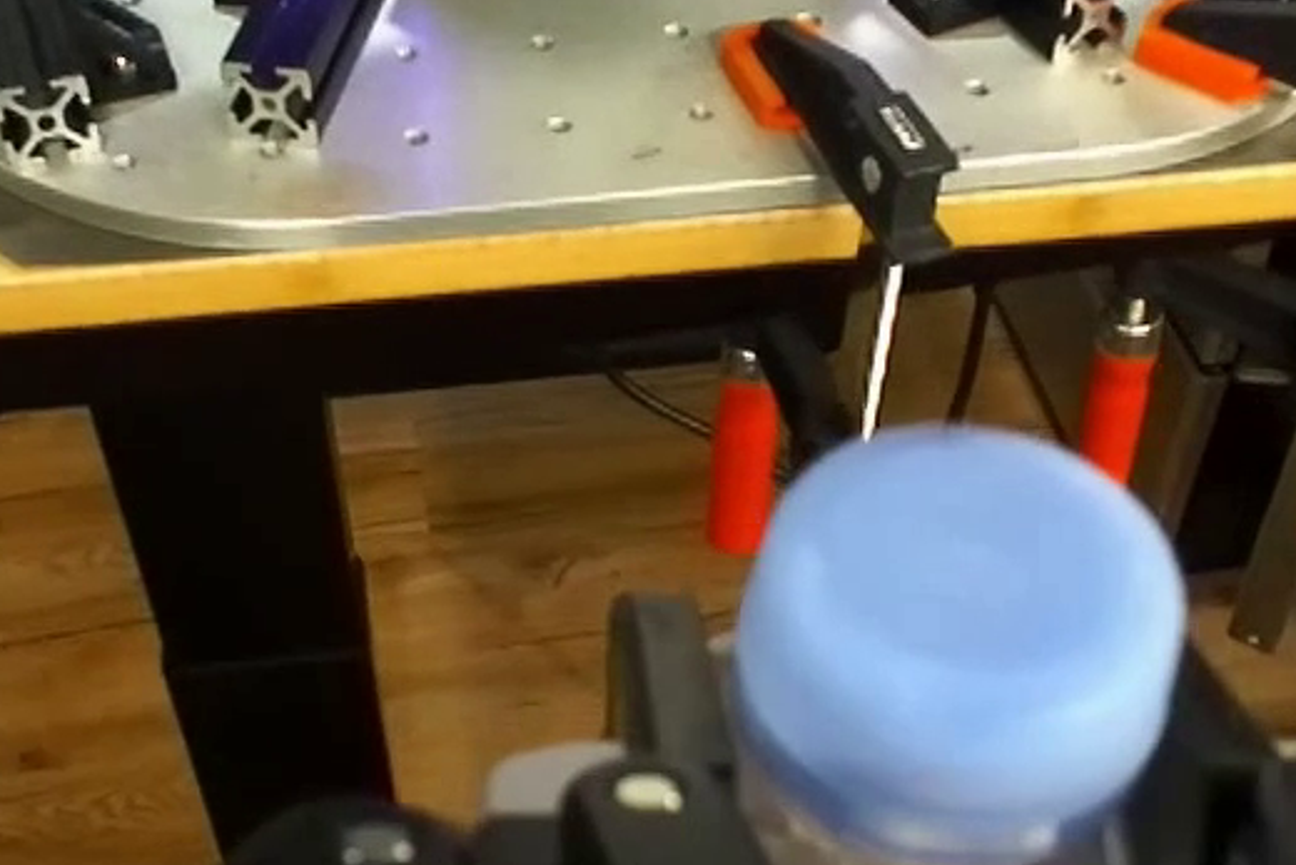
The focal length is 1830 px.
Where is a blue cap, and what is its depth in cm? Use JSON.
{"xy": [965, 584], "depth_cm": 14.2}
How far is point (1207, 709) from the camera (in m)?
0.146
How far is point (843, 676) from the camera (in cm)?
13.9
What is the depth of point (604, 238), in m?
0.497
